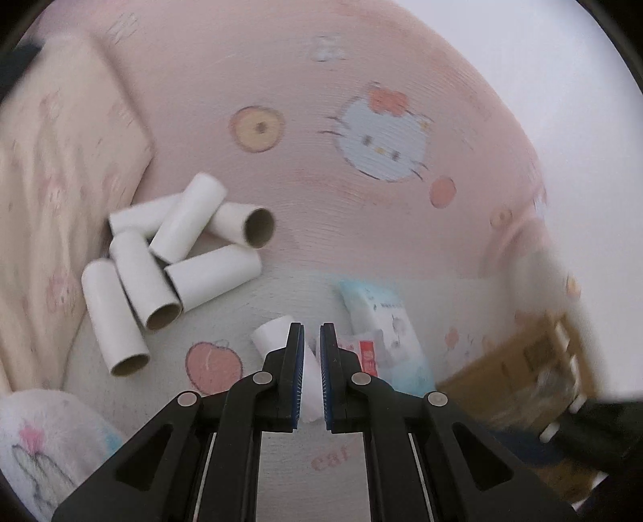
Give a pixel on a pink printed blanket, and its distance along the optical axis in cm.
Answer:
(362, 60), 25.3 cm

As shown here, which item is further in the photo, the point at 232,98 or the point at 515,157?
the point at 515,157

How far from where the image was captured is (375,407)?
2.61 inches

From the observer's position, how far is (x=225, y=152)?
0.284 metres

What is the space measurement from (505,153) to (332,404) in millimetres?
595

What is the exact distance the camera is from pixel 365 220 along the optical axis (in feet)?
1.299

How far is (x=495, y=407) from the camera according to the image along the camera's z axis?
0.187 metres

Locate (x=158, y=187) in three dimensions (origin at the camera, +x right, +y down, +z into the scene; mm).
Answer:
(-217, -109, 278)

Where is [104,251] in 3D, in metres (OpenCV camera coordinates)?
(-0.232, -0.017, 0.197)

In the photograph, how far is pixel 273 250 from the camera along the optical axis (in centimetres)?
32.8

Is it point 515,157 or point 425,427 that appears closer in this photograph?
point 425,427

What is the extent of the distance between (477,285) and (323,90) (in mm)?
525

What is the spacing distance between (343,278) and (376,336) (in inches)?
4.66

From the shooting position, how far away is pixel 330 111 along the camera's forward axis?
29.5 centimetres

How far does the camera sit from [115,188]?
205 millimetres

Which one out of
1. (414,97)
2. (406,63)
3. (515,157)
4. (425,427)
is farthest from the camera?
(515,157)

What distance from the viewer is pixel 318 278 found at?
0.337m

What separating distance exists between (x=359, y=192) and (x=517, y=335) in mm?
303
